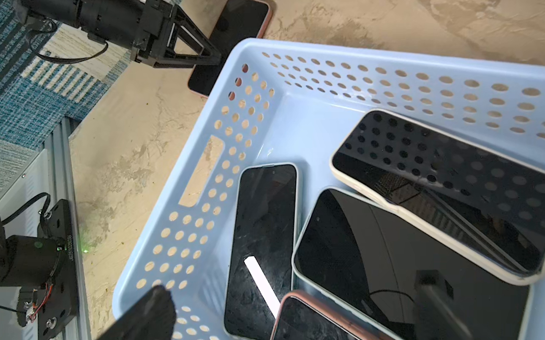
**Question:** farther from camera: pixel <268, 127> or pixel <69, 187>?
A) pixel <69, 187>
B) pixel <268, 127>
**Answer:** A) pixel <69, 187>

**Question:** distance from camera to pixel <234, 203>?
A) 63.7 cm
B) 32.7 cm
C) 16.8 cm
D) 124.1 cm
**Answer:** B) 32.7 cm

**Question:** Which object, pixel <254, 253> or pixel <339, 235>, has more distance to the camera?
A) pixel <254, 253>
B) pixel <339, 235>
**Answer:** A) pixel <254, 253>

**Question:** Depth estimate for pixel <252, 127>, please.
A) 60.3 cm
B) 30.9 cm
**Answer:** B) 30.9 cm

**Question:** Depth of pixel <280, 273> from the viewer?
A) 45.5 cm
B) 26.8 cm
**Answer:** B) 26.8 cm

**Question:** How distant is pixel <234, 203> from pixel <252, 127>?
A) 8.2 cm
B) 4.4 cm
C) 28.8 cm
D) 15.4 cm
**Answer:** A) 8.2 cm

